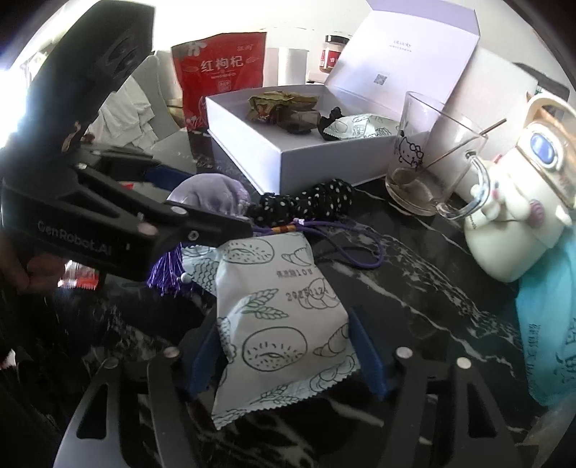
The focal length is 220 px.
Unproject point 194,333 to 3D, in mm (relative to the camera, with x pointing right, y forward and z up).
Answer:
(-40, 85, -37)

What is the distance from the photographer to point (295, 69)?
302 millimetres

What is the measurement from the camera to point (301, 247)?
122 mm

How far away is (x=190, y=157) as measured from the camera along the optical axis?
24.9cm

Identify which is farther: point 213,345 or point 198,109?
point 198,109

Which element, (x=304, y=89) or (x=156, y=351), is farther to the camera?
(x=304, y=89)

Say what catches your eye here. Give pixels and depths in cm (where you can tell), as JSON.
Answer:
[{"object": "cream kettle", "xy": [521, 201]}, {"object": "glass mug", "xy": [428, 158]}, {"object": "black dotted scrunchie", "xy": [309, 201], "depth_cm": 16.5}]

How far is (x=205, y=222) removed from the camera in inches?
3.97

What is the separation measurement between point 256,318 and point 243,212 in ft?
0.25

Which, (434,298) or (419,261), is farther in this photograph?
(419,261)

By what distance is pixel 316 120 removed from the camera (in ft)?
0.88

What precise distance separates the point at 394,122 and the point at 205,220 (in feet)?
0.89

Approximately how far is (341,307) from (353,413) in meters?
0.07

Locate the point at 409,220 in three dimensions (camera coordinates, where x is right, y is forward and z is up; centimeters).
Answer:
(12.2, 19.5, 2.9)

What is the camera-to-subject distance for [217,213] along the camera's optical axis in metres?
0.11

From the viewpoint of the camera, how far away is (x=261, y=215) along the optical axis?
0.15 m

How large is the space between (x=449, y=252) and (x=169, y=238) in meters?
0.23

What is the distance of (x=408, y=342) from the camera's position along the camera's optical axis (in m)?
0.12
